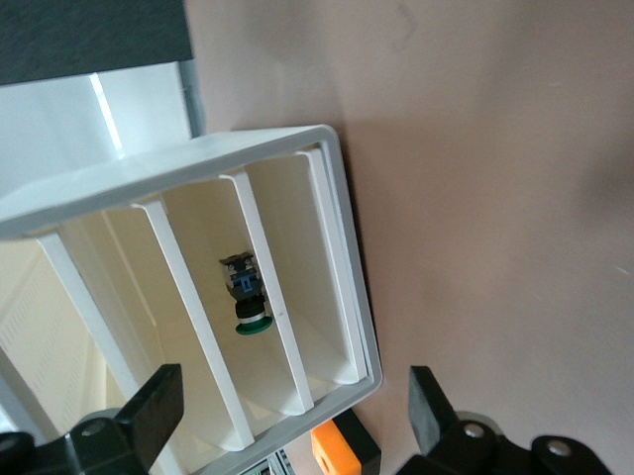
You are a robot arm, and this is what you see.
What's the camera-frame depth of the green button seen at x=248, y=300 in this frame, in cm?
38.1 cm
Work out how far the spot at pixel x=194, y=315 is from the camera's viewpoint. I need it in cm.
30.2 cm
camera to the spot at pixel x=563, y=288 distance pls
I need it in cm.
19.1 cm
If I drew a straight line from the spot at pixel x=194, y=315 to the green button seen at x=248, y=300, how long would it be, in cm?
8.4 cm
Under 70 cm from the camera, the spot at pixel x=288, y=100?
yes
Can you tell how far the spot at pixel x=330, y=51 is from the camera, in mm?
301 mm
